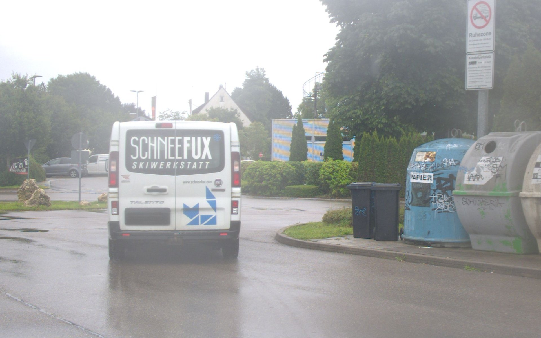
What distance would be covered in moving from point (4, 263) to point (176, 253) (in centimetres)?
240

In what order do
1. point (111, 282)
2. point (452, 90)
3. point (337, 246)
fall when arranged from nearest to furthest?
point (111, 282)
point (337, 246)
point (452, 90)

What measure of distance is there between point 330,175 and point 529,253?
3209cm

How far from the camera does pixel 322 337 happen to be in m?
7.97

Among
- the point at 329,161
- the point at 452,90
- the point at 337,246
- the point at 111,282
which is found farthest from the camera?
the point at 329,161

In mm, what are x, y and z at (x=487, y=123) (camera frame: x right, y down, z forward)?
(4154, -800, 18381)

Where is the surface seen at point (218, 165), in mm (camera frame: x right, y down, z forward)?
(-676, -6, 12972)

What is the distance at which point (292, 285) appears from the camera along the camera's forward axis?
11.1 metres

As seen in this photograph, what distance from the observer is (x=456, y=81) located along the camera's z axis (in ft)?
58.2

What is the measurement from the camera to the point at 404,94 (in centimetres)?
1768

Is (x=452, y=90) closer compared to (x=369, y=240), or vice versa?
(x=369, y=240)

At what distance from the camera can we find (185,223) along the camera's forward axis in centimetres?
1288

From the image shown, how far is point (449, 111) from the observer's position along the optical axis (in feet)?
60.5

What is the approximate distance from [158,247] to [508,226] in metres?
4.83

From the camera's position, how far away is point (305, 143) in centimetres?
5728

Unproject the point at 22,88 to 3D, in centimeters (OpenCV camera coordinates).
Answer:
(-1427, -445, 5600)

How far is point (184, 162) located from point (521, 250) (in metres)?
4.73

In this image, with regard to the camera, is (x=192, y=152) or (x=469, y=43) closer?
(x=192, y=152)

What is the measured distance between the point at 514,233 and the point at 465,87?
5.28 metres

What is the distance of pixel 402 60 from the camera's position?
19.8 metres

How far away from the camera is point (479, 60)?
15940 millimetres

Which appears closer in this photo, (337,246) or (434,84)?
(337,246)

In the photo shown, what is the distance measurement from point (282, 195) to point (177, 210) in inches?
1304
